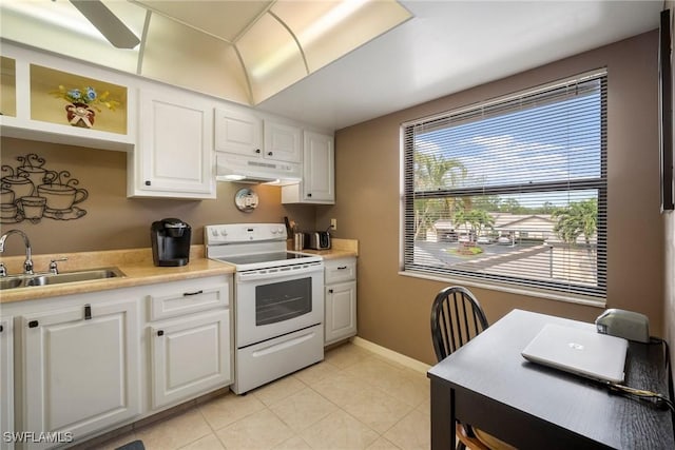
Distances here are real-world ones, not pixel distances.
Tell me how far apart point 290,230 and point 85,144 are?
5.90ft

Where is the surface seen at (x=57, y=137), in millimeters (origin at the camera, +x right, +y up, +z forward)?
(-1712, 535, 1803)

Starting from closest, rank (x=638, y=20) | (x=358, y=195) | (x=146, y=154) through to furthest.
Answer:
(x=638, y=20) < (x=146, y=154) < (x=358, y=195)

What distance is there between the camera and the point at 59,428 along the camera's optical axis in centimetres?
150

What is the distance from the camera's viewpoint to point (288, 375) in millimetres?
2404

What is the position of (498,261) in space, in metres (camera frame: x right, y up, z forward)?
(1.16, -0.27, 2.13)

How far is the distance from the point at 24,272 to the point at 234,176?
1412 mm

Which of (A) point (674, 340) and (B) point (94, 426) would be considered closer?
(A) point (674, 340)

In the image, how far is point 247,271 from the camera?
7.00ft

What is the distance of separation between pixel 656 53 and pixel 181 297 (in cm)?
298

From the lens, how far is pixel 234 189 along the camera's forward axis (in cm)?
279

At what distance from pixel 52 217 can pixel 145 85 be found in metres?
1.06

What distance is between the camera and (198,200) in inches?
101

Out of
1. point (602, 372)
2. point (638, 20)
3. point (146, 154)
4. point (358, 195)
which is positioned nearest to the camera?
point (602, 372)

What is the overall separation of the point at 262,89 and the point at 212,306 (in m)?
1.70

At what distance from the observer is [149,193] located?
2053 millimetres

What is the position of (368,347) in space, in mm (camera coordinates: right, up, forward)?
(304, -1195, 2879)

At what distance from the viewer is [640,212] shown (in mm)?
1543

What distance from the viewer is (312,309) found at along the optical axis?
2551mm

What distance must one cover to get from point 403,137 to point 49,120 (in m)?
2.57

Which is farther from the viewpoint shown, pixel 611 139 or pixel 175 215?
pixel 175 215

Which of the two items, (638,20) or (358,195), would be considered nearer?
(638,20)

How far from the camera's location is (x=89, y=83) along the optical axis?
1.94 metres
